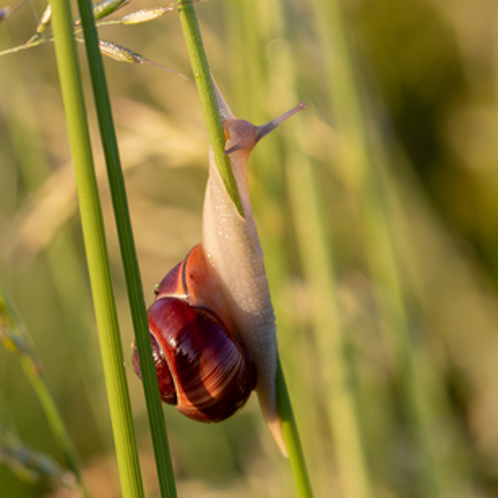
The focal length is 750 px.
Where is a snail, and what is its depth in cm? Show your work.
Position in the image: (221, 302)
Opposite edges: (208, 419), (218, 88)
Apparent span = sqrt((218 - 208)**2 + (419 - 88)**2) = 331 px
True span ~ 4.3 cm
Depth = focal length * true span / apparent span = 750 * 4.3 / 331 = 9.7 cm
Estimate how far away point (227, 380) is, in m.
0.093
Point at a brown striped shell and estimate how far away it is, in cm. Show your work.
Position in the image: (197, 351)
Opposite edges: (167, 274), (223, 419)
Apparent span = sqrt((223 - 167)**2 + (419 - 274)**2) = 155 px
True span ~ 2.0 cm
Depth = focal length * true span / apparent span = 750 * 2.0 / 155 = 9.7 cm
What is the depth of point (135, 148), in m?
0.144
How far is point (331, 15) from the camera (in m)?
0.141
